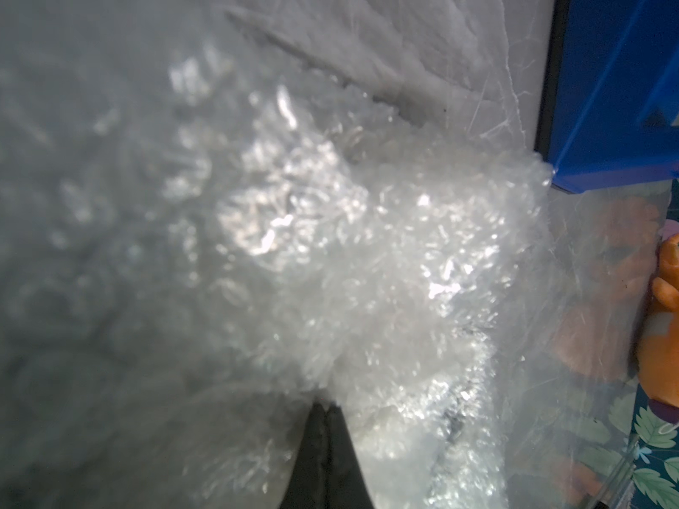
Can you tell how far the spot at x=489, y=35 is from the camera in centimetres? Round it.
14 cm

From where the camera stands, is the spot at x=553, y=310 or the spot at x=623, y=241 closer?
The spot at x=553, y=310

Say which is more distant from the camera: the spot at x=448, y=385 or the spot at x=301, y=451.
The spot at x=448, y=385

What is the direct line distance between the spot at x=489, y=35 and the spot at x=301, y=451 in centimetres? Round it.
18 cm

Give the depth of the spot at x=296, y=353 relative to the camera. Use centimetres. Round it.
9 cm

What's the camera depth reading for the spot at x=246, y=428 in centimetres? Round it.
9 cm

